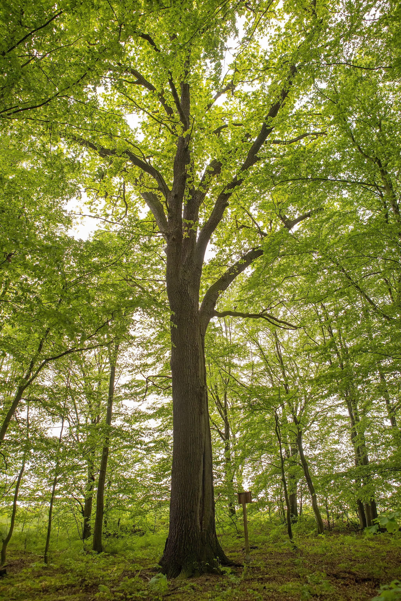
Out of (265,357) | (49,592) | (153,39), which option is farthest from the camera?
(265,357)

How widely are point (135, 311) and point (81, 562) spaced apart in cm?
474

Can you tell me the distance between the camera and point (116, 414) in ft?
30.1

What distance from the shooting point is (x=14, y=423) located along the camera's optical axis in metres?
5.57

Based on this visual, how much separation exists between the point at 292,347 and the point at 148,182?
328 inches

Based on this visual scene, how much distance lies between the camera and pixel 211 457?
5.32 meters

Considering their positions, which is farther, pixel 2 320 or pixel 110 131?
pixel 110 131

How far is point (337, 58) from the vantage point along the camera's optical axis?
4.21 metres

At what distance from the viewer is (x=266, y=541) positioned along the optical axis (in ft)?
25.7

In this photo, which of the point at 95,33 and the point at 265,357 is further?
the point at 265,357

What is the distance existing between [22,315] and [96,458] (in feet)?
19.9

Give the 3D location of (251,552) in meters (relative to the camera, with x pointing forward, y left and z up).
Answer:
(6.31, -1.04, -5.16)

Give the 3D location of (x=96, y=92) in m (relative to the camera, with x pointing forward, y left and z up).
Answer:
(4.25, 1.44, 2.88)

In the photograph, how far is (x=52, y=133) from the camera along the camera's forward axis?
446cm

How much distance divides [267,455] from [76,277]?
928 cm

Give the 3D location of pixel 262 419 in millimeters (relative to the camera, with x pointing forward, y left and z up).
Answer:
(7852, -1575, -3033)

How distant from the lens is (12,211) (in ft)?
16.4

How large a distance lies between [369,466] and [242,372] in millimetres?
8348

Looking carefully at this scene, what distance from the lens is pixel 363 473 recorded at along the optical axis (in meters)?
5.04

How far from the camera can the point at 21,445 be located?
5371 mm

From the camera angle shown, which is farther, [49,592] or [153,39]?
[153,39]

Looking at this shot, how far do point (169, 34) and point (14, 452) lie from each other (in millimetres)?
7502

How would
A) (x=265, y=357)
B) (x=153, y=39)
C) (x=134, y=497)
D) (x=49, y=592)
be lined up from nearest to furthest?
(x=49, y=592) → (x=153, y=39) → (x=134, y=497) → (x=265, y=357)
